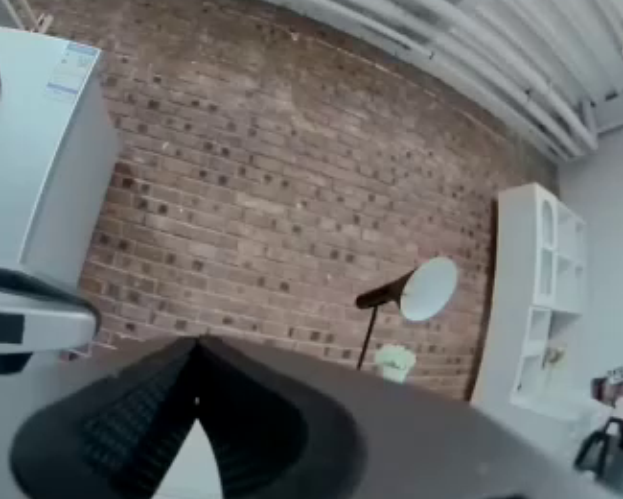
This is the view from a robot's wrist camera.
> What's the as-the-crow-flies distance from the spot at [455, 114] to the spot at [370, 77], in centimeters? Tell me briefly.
distance from the spot at [455, 114] to the spot at [370, 77] is roughly 69.1 cm
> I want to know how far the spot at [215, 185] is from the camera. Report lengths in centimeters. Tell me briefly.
Measured from the camera, the spot at [215, 185] is 106.9 cm away.
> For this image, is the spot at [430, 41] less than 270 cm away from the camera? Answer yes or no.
yes
